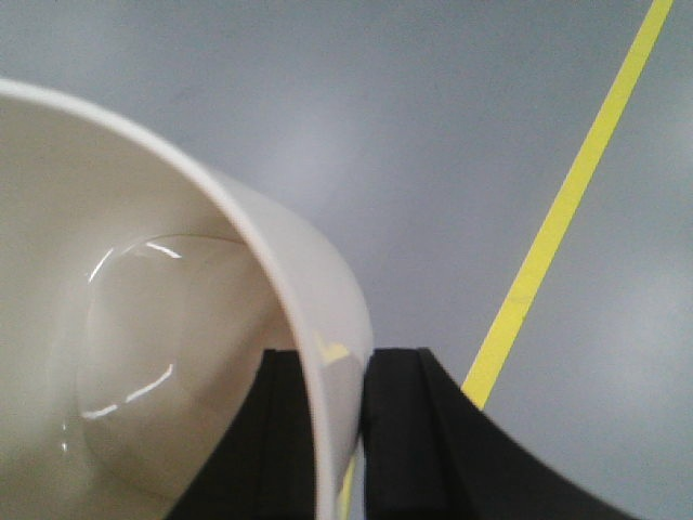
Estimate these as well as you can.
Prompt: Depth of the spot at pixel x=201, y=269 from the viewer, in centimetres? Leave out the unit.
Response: 17

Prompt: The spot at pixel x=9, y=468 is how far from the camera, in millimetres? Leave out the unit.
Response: 150

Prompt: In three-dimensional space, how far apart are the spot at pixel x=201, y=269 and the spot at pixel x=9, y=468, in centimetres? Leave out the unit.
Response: 8

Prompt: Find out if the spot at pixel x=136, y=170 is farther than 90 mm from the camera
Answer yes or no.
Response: Yes

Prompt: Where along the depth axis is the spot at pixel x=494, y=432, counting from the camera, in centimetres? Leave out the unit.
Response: 8

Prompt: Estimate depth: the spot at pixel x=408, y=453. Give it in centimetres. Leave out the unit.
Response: 8

